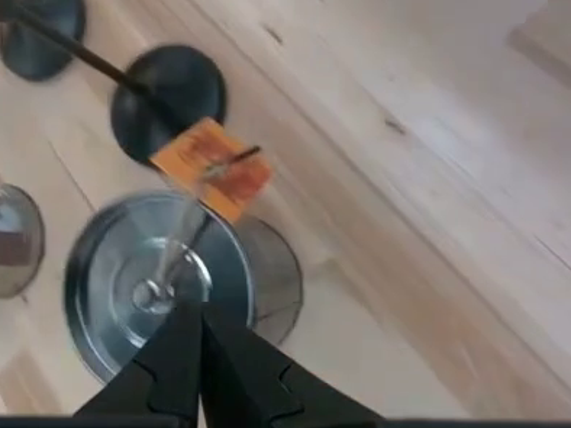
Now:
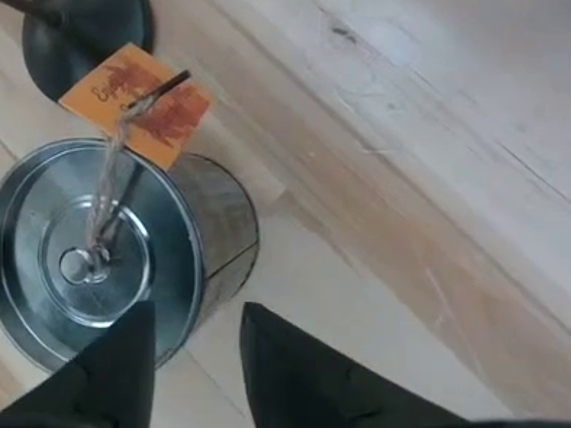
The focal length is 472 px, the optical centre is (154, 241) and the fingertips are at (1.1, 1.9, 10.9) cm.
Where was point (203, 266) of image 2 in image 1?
[255, 306]
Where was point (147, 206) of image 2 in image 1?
[211, 252]
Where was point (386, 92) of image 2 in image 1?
[430, 180]
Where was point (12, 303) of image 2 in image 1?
[82, 323]
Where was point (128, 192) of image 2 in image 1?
[196, 239]
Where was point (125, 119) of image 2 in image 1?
[203, 179]
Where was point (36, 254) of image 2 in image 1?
[109, 284]
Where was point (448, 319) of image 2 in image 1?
[480, 397]
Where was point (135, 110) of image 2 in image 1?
[212, 173]
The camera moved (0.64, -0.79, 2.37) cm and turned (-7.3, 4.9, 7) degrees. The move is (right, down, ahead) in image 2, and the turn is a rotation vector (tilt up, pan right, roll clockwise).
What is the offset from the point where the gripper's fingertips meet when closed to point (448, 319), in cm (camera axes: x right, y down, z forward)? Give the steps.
In image 1: (480, 397)
Lens distortion: small
With the camera's turn undone = (480, 397) rotated by (7.3, -4.9, -7) degrees = (427, 292)
Shift in y = 292 − 319 = -27 px
Pixels from centre = 292 − 241 = 51 px
Depth = (focal length × move down − pixels from centre × move ahead) / shift = (472 × (-0.79) − 51 × 2.37) / (-27) = (-372.88 − 120.87) / (-27) = -493.75 / (-27) = 18.3 cm
Right of the camera = (x − centre x) × depth / focal length = (448 − 154) × 18.3 / 472 = 11.4 cm
Down from the camera = (y − centre y) × depth / focal length = (319 − 241) × 18.3 / 472 = 3.0 cm
Offset = (right, down, depth) − fingertips = (11.4, 3.0, 18.3) − (1.1, 1.9, 10.9) = (10.3, 1.1, 7.4) cm
Would closing now pinch that exact spot? no
